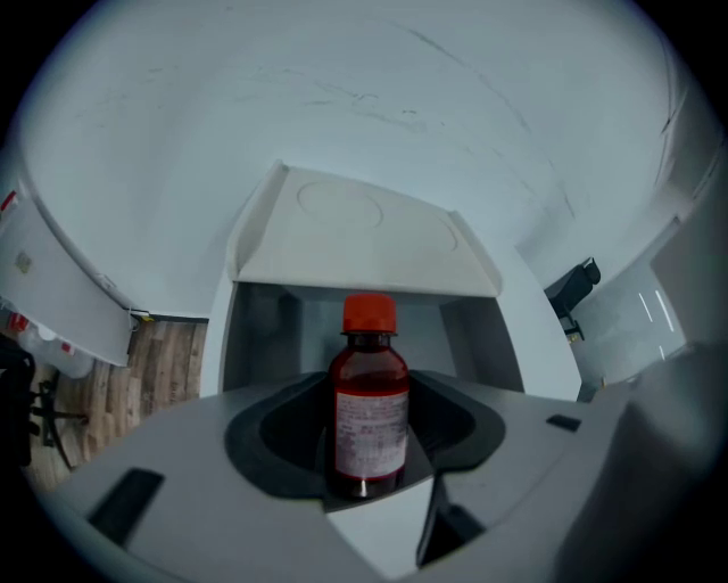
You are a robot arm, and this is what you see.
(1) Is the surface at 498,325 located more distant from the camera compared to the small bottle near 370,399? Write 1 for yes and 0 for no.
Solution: 1
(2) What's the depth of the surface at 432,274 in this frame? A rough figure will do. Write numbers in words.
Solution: Thirteen centimetres.
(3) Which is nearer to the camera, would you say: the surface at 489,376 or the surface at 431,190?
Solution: The surface at 489,376.
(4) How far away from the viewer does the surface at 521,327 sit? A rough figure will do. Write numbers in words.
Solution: Twenty-seven centimetres.
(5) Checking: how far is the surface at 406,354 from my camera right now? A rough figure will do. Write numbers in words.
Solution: Sixteen centimetres.
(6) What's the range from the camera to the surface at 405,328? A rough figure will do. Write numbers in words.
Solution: Seventeen centimetres.
